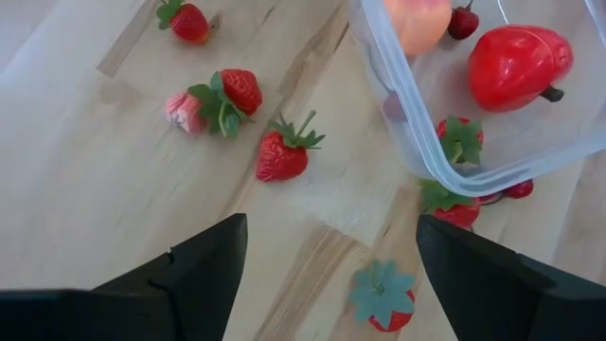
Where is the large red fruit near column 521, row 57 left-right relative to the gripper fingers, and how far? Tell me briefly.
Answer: Approximately 5.1 in to the right.
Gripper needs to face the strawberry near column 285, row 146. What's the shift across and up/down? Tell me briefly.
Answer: Just 0.9 in to the left and 0.3 in up.
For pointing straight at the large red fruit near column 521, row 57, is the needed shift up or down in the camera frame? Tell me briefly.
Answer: Up from the camera's view.
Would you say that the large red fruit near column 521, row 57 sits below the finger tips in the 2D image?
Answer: No.
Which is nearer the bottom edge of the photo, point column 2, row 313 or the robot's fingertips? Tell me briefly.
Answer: Point column 2, row 313 is closer to the bottom edge than the robot's fingertips.
